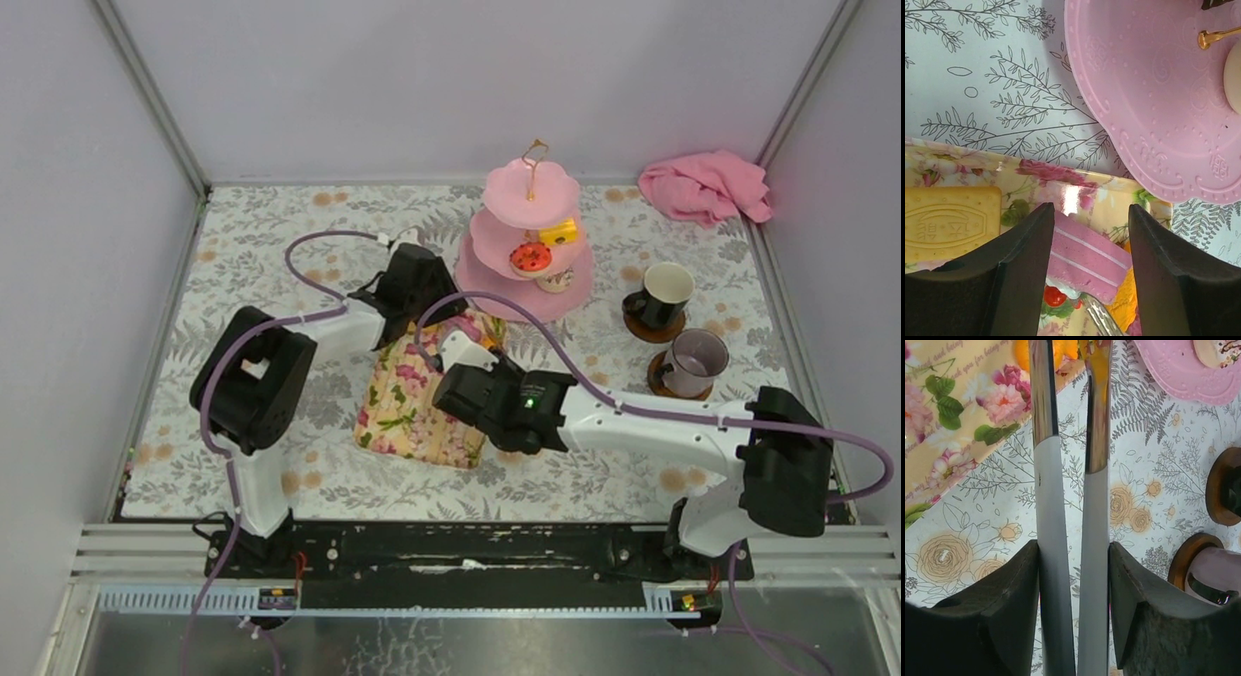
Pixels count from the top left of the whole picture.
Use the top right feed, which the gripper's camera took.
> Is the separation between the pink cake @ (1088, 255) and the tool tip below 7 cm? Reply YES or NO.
YES.
